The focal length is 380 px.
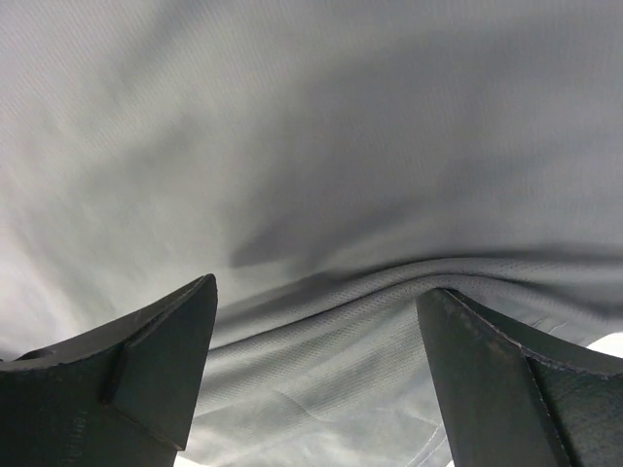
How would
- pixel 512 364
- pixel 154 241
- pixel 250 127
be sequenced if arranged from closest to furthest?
1. pixel 512 364
2. pixel 250 127
3. pixel 154 241

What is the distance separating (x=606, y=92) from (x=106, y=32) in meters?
0.15

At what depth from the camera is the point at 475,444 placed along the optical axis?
95 millimetres

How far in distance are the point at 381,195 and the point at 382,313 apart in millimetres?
57

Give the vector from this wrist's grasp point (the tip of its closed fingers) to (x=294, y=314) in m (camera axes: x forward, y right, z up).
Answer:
(0.022, -0.010, -0.016)

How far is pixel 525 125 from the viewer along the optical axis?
0.369 feet

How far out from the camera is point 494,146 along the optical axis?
0.385 feet

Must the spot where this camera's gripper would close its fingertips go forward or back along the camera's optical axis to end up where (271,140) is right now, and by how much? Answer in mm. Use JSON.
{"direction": "back", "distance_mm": 22}

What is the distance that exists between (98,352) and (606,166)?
0.474ft

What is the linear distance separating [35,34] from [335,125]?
98 mm

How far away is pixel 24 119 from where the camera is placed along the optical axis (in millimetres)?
136

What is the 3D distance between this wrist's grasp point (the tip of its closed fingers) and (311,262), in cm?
1.0

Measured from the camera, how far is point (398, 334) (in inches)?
6.67

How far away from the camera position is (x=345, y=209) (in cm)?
13.8

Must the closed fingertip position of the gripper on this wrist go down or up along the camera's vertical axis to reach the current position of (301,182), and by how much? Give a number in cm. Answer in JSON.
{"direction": "up", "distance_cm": 3.8}

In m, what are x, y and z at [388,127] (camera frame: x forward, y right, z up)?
(0.119, 0.022, 0.035)

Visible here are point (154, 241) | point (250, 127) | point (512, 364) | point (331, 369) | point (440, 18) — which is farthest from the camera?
point (331, 369)

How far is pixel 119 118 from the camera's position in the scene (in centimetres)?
13.0

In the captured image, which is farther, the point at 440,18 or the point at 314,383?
the point at 314,383

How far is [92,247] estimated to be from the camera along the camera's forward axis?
16.8 centimetres

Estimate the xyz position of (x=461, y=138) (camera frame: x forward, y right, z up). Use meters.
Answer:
(0.118, 0.044, 0.031)

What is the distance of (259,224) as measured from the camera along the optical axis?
0.482 feet

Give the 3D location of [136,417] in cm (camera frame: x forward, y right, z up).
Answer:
(8.4, -4.0, -3.9)

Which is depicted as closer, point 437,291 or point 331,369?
point 437,291

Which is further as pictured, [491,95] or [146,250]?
[146,250]

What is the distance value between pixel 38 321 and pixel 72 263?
0.196 ft

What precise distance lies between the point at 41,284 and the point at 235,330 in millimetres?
100
